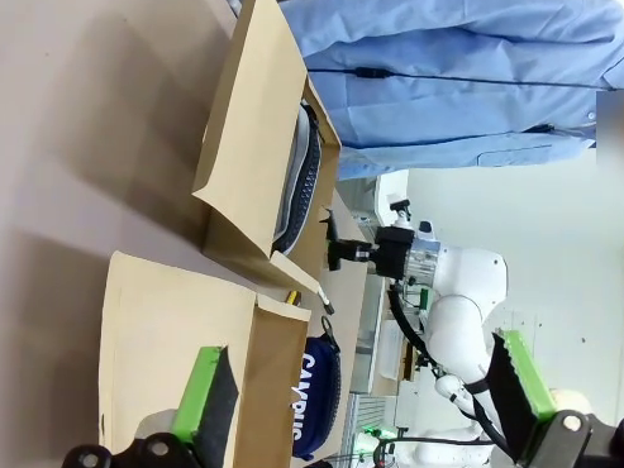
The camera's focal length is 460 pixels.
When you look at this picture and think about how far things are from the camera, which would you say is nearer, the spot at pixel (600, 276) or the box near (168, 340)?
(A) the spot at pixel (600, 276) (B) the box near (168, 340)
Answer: B
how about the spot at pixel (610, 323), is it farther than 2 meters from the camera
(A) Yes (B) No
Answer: A
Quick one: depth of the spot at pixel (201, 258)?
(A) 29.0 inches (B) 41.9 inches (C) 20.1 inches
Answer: C
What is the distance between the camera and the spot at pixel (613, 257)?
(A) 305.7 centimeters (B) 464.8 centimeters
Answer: A
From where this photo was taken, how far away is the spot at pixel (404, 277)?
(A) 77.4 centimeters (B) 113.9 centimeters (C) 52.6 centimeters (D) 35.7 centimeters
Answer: A
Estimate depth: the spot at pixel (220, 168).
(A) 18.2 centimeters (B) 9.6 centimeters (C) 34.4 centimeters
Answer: C
